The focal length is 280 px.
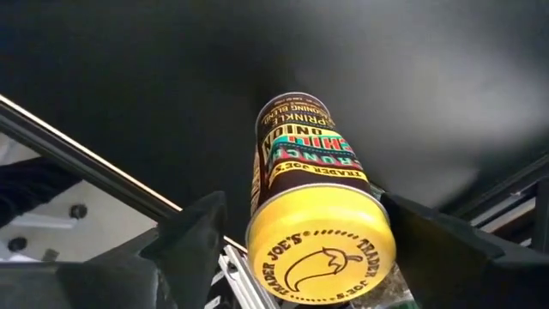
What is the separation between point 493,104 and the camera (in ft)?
0.601

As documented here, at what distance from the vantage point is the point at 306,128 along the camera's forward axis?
11.9 cm

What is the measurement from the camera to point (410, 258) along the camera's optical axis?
0.284 feet

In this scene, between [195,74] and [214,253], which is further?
[195,74]

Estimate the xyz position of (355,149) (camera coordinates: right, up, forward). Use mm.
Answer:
(53, 5, 197)

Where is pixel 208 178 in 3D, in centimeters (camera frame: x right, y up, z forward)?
(-5.2, -1.7, 20.5)

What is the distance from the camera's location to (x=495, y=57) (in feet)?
0.550

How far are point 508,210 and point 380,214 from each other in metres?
0.190

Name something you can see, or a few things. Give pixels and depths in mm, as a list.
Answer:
- yellow-topped jar (319,249): 81 mm

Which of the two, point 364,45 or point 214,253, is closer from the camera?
point 214,253

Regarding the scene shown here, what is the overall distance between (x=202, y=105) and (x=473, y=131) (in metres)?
0.185

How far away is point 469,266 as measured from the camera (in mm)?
64

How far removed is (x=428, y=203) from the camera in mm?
226

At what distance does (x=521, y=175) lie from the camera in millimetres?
201

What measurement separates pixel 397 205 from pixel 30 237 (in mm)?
1496

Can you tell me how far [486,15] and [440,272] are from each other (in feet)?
0.510

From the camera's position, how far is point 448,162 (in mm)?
206

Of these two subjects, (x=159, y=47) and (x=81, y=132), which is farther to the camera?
(x=81, y=132)
